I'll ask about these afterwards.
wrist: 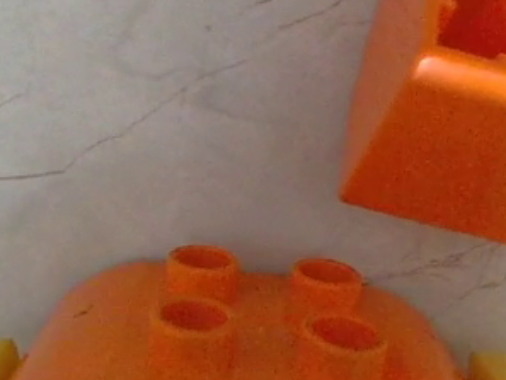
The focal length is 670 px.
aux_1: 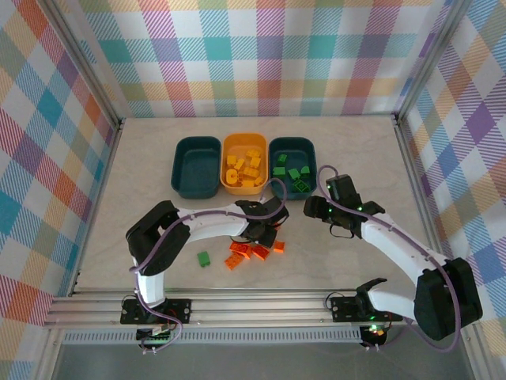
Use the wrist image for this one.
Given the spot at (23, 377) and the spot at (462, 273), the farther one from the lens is the spot at (462, 273).
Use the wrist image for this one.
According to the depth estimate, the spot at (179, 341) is 7 cm from the camera.
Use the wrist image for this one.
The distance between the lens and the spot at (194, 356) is 7 cm.
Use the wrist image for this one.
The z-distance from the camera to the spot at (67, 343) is 8 cm.
